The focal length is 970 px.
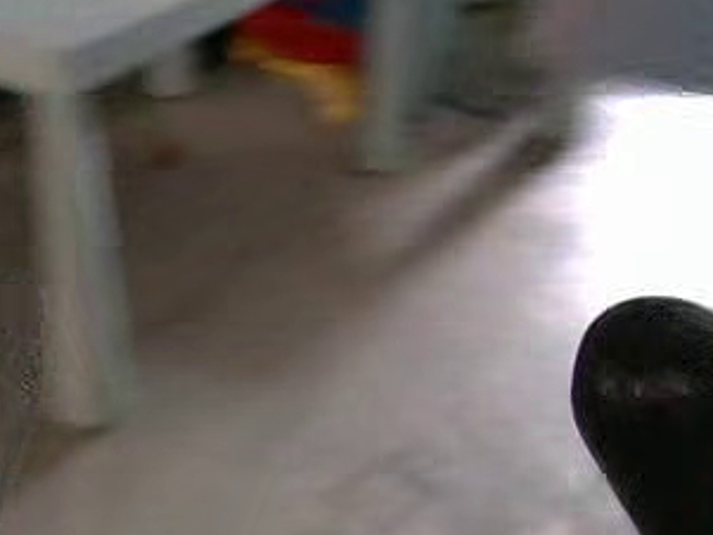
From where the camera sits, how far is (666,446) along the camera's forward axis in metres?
0.091

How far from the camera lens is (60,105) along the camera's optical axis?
808mm

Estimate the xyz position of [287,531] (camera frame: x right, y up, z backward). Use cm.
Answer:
(-6.9, -26.0, -94.6)

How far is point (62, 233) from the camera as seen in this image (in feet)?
2.879

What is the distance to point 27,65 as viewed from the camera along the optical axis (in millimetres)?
789

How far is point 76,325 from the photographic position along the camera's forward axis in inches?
37.07

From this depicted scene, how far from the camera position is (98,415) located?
1.026 m

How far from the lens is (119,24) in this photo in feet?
2.672

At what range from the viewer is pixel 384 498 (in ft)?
3.225

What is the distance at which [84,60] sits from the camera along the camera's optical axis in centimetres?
79.5
